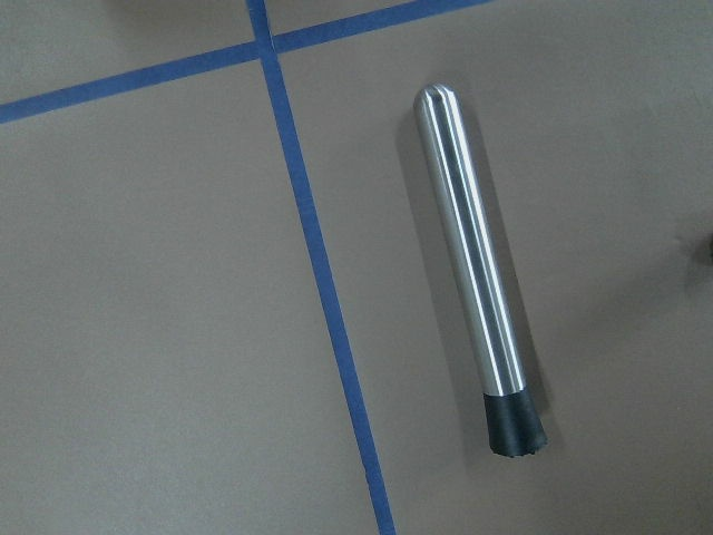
Camera-to-spot at (226,192) range? Roughly is fine. Spell it out.
twenty-nine centimetres
Depth estimate for the spot at (52,330), please. Roughly is fine. Spell it out.
thirty centimetres
How far does the spot at (677,466) lie from the point of view of this shot? Roughly is fine. Spell it out.
thirty-one centimetres
How far is the spot at (312,36) from me, looking through this camera? Roughly is fine. Spell it out.
twenty-eight centimetres
What depth would a depth sensor at the camera report for the spot at (61,41)? Roughly is fine. Spell it out.
twenty-eight centimetres
i need the depth for the spot at (264,436)
Roughly is fine. Spell it out.
thirty-one centimetres
